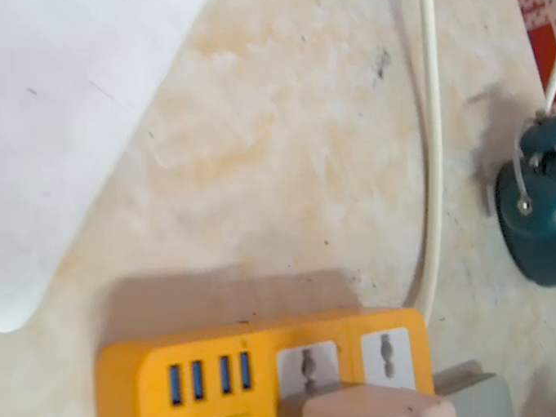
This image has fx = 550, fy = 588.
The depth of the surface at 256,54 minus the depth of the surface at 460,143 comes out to -12.5 centimetres.
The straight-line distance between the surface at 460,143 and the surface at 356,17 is 11.2 centimetres.
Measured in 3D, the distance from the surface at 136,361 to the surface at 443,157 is 24.8 centimetres.
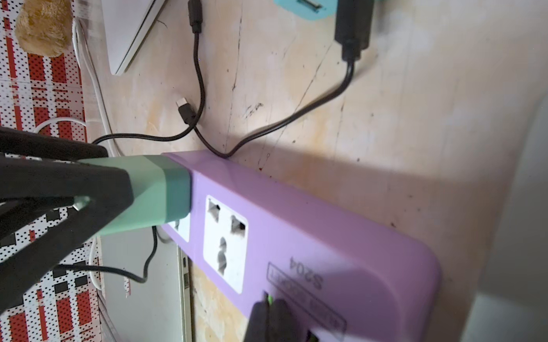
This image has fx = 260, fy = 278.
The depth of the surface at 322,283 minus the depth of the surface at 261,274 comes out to -2.0 centimetres.
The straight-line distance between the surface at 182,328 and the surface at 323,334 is 17.9 centimetres.
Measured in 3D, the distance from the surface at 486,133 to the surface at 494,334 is 5.0 centimetres.
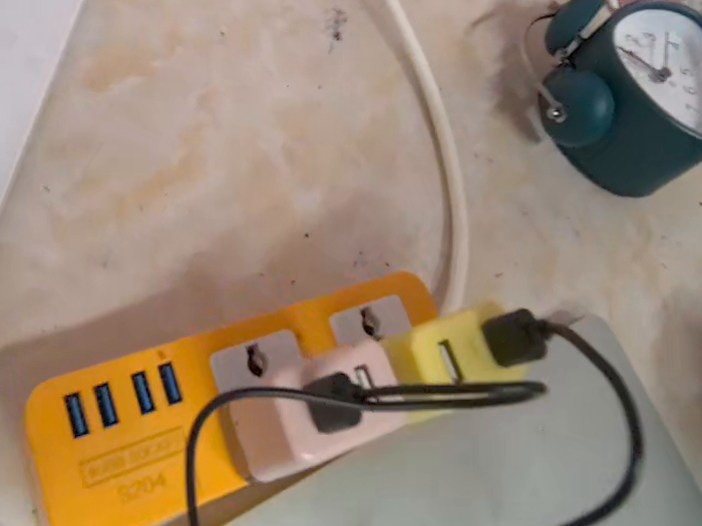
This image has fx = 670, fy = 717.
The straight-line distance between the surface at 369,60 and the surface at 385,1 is 3.1 centimetres.
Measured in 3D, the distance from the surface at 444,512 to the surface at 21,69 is 22.5 centimetres.
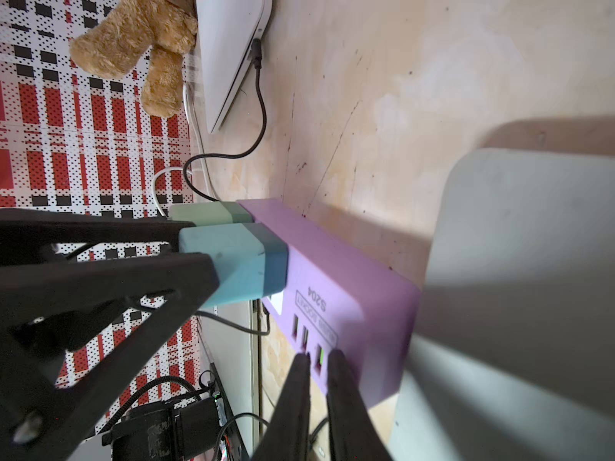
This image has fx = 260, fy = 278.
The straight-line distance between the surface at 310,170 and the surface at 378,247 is 7.0 centimetres.
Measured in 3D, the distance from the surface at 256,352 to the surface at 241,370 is 5.4 centimetres.
